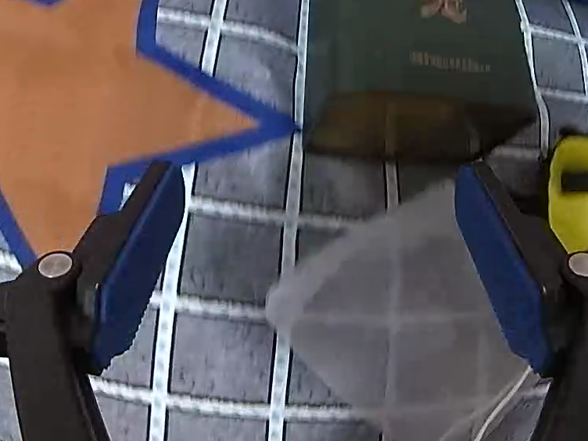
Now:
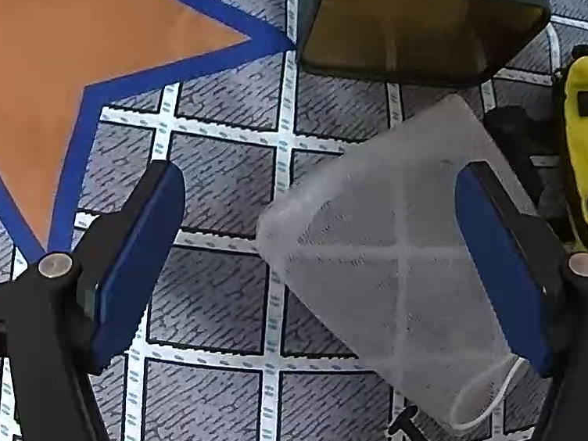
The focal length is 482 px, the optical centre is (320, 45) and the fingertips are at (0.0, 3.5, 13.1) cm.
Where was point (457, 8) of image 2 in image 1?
[453, 103]
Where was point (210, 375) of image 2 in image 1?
[223, 422]
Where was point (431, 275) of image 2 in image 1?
[420, 339]
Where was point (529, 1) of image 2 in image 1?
[519, 104]
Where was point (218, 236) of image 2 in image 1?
[231, 304]
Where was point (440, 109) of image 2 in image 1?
[434, 191]
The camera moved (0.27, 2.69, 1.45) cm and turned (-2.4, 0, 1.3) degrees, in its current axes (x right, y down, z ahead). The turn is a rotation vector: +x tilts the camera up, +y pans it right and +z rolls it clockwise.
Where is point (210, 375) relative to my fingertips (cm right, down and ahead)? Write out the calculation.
Match in image 1: (223, 422)
Lens distortion: too large to triangulate
Depth by eye ≈ 12.2 cm
Right of the camera ≈ -3.4 cm
Down from the camera ≈ 10.3 cm
Offset = (right, down, depth) − fingertips = (-3.4, 10.3, 12.2) − (0.0, 3.5, 13.1) = (-3.4, 6.8, -0.9) cm
Between the fingers? no
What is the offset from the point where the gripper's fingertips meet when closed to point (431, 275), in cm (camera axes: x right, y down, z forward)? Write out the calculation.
Match in image 1: (420, 339)
Lens distortion: too large to triangulate
Depth by eye ≈ 15.3 cm
Right of the camera ≈ 3.9 cm
Down from the camera ≈ 8.1 cm
Offset = (right, down, depth) − fingertips = (3.9, 8.1, 15.3) − (0.0, 3.5, 13.1) = (3.9, 4.6, 2.2) cm
Between the fingers? no
